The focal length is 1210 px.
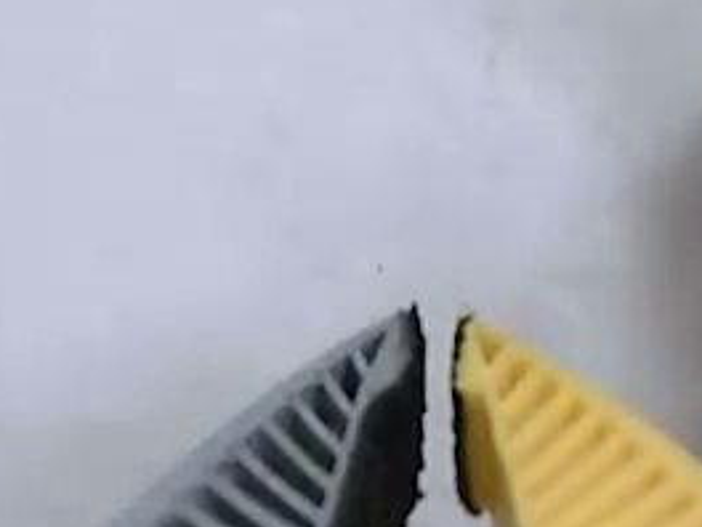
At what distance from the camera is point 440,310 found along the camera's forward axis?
18.6 cm

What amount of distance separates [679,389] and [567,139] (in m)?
0.043

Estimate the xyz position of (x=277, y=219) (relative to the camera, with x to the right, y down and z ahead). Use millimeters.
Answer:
(-12, -7, 195)

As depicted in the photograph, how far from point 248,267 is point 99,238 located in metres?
0.025

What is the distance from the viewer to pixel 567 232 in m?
0.186

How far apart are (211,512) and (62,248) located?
10.5 cm

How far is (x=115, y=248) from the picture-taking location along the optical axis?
19.8cm

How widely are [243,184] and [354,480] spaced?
0.319 feet

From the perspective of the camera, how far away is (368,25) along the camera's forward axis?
0.668 ft

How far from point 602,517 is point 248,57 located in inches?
4.89

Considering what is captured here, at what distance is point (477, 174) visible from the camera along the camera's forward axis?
0.628 feet

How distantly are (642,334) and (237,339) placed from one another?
61 millimetres

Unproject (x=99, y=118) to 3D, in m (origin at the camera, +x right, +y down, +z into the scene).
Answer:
(-0.042, -0.024, 0.206)

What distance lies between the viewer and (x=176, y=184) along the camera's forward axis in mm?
200

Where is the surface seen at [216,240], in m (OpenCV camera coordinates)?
(-0.021, -0.004, 0.196)

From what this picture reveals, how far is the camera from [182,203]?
0.652 feet

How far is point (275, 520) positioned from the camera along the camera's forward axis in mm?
101

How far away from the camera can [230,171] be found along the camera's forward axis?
199 millimetres
